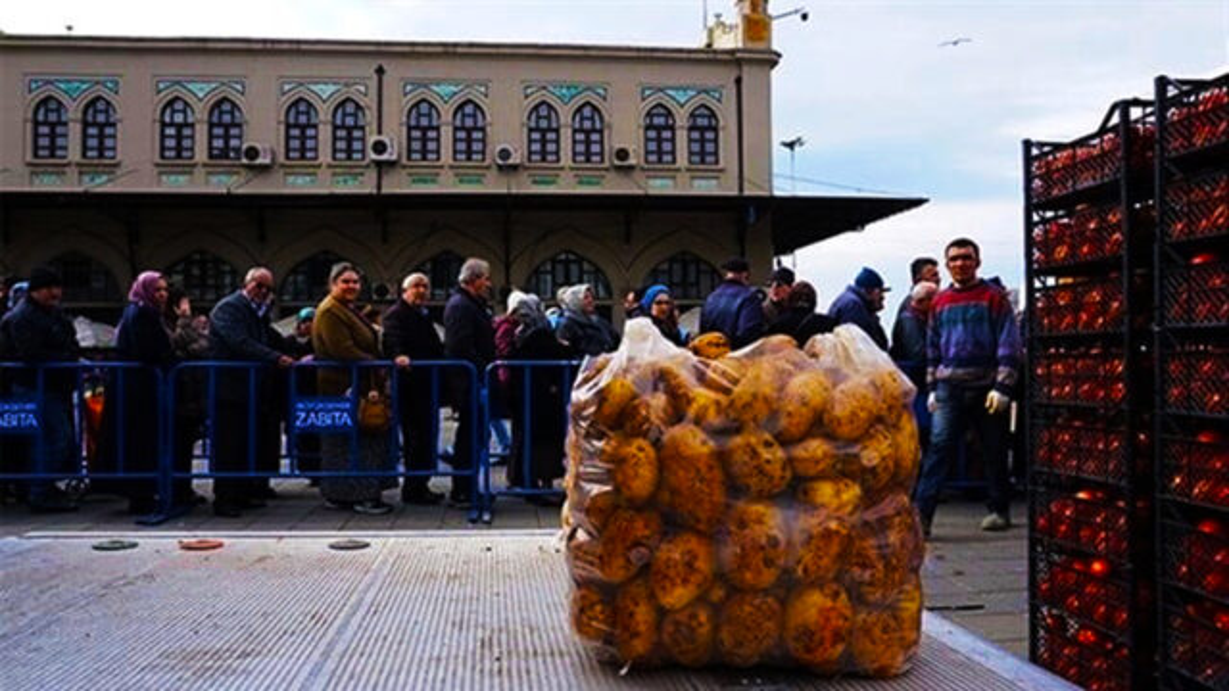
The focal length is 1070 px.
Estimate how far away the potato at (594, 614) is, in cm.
236.5
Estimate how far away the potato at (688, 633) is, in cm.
230.1
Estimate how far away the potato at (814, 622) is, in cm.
228.3
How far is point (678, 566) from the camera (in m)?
2.318
